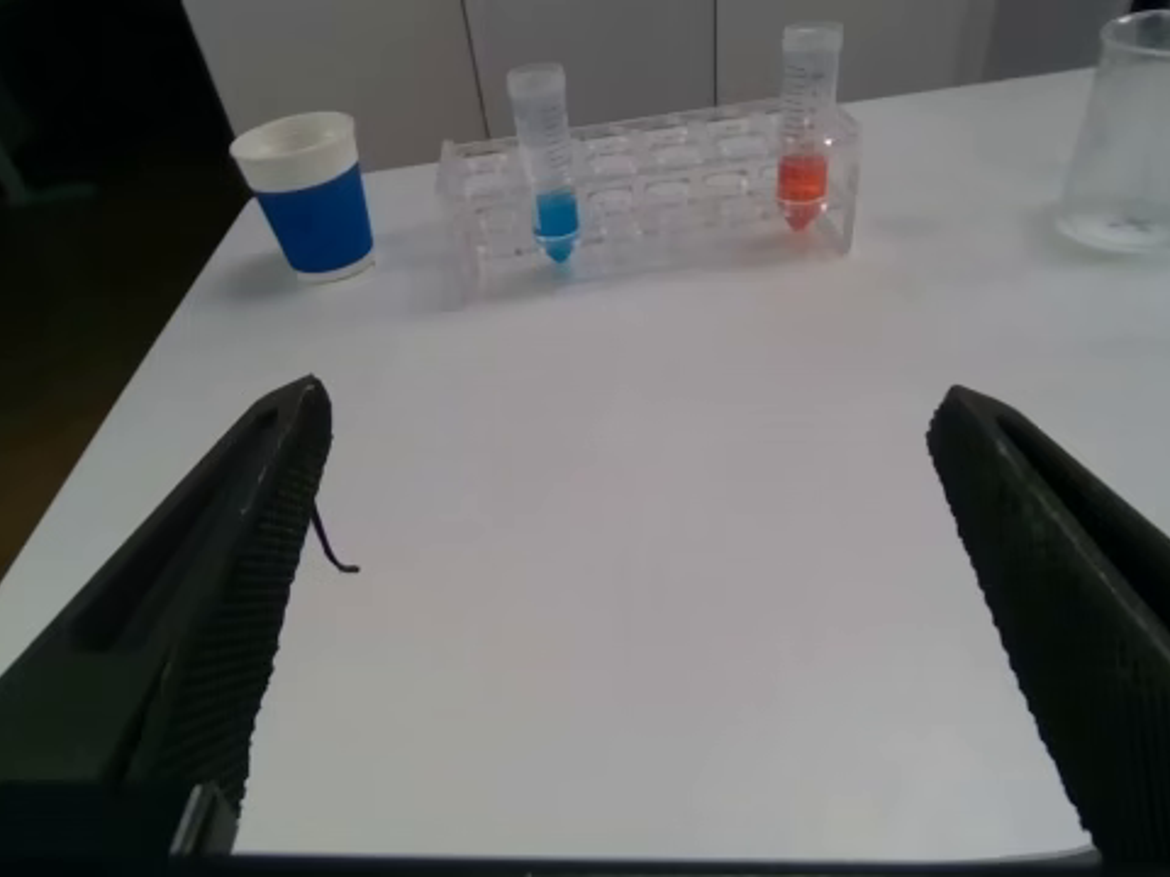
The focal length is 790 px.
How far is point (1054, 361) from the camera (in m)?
0.369
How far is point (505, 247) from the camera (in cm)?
47.0
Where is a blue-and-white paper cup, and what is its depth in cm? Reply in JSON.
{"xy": [296, 154], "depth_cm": 46.4}
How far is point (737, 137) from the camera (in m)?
0.471
